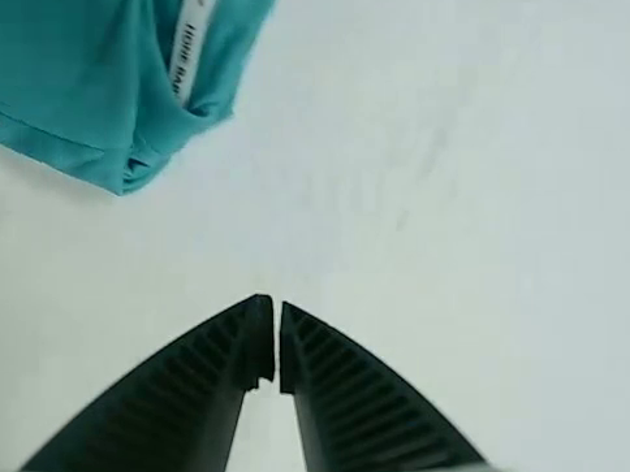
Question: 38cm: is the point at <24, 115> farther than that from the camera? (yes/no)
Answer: no

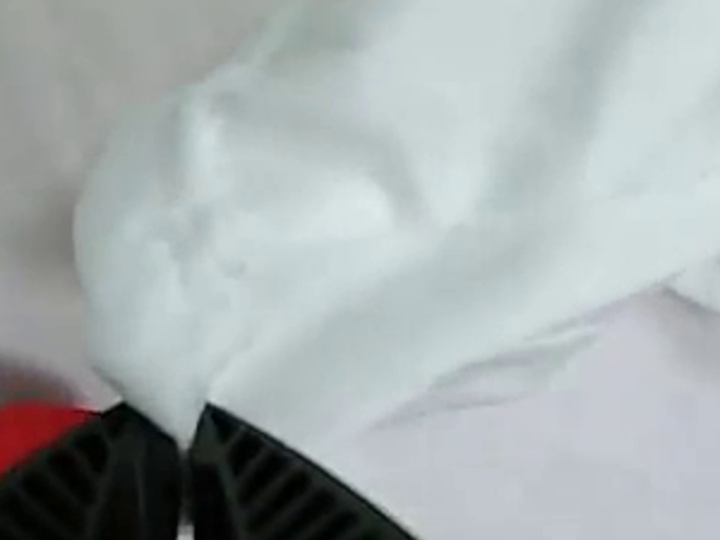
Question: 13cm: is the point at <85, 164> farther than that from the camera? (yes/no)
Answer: yes

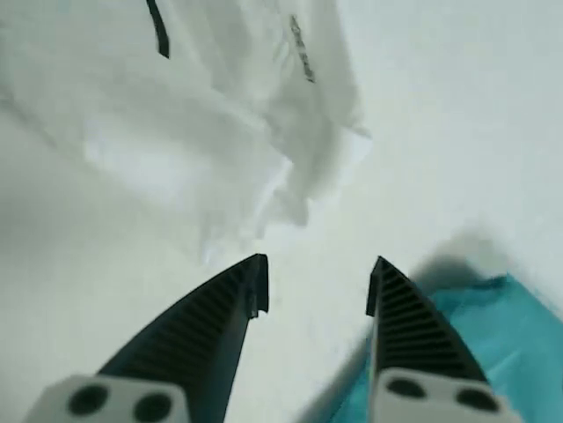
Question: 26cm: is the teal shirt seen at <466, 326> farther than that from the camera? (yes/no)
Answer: no

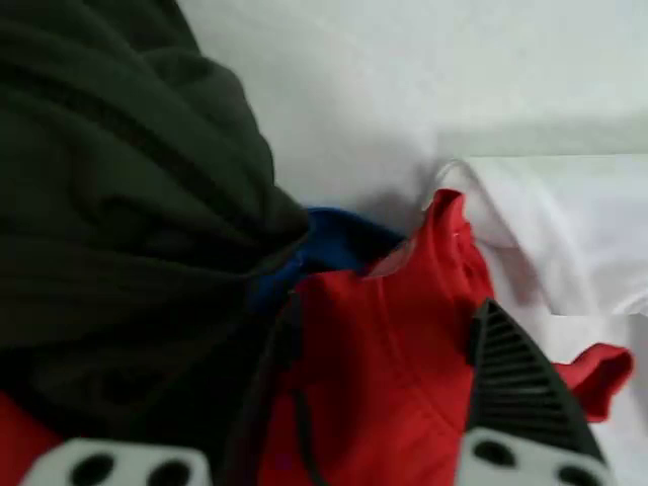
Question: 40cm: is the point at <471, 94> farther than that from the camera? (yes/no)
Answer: no

